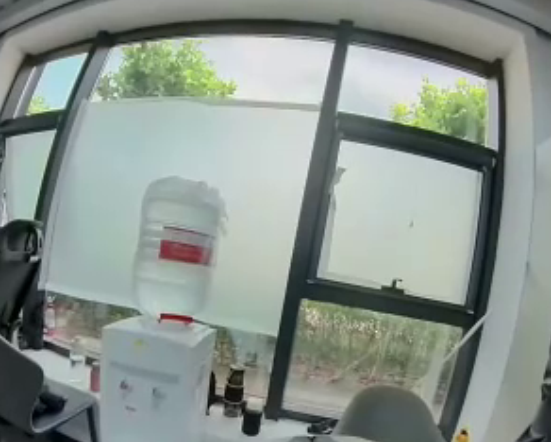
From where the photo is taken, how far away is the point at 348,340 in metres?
1.232

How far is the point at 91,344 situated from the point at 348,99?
1.978 metres

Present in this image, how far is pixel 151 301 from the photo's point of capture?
824 mm

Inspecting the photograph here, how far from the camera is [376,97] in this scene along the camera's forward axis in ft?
4.916

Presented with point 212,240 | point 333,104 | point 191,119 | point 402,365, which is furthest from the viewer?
point 191,119

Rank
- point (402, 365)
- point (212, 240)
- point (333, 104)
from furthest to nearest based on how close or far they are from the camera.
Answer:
point (333, 104), point (402, 365), point (212, 240)

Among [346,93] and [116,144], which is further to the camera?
[116,144]

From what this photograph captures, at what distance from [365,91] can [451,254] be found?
96.8 cm

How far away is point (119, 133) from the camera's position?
5.564ft

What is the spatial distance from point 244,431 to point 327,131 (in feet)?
4.747

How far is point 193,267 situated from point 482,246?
1.299 m

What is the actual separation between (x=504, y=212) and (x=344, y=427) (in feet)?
4.049

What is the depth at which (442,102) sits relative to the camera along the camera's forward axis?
1.448 m

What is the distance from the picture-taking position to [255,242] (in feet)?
4.544

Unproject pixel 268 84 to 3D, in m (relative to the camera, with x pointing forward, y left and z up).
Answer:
(1.607, 0.044, 0.765)

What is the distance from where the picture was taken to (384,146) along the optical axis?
4.627 ft

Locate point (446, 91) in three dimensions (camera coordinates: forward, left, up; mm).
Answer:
(1462, -922, 777)

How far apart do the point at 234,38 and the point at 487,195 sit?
1686mm

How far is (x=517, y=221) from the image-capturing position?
3.395 ft

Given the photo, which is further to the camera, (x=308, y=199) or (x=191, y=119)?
(x=191, y=119)

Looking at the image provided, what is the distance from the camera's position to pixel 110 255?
153.7 centimetres

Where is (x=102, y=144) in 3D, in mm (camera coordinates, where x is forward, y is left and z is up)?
(1705, 1057, 511)

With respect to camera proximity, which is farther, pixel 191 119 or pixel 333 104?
pixel 191 119
